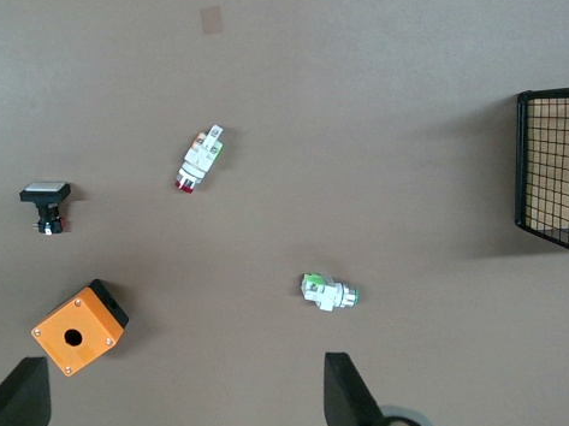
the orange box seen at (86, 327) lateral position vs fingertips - left: 14.3cm
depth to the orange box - 53.4cm
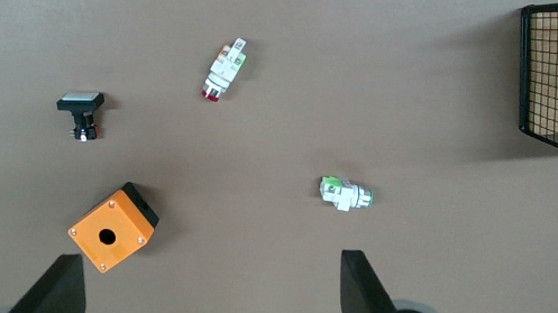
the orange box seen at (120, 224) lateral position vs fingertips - left: 14.0cm
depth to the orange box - 53.3cm
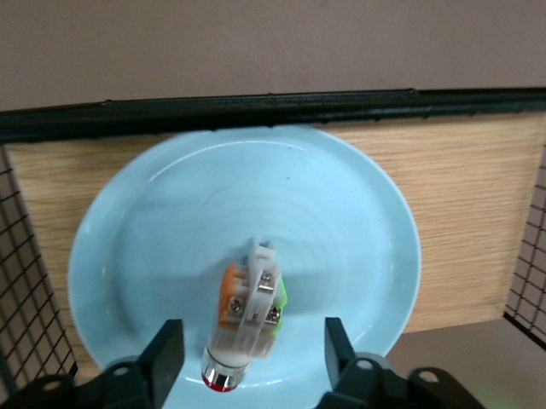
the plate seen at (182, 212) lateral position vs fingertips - left: 3.8cm
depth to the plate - 17.3cm
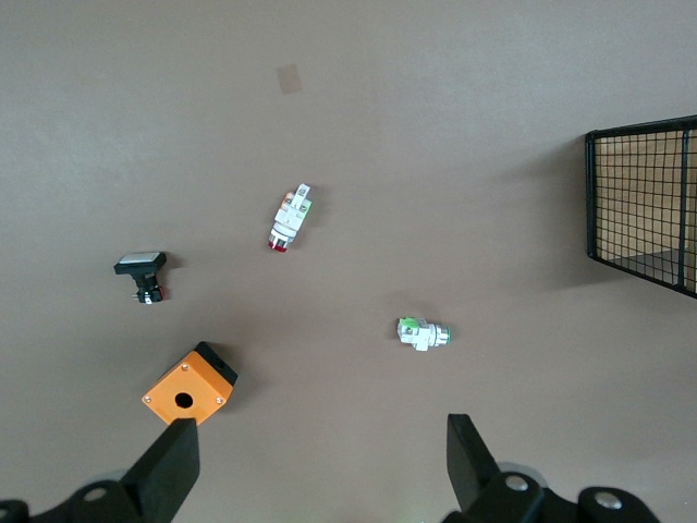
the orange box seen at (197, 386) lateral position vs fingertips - left: 17.4cm
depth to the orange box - 50.0cm
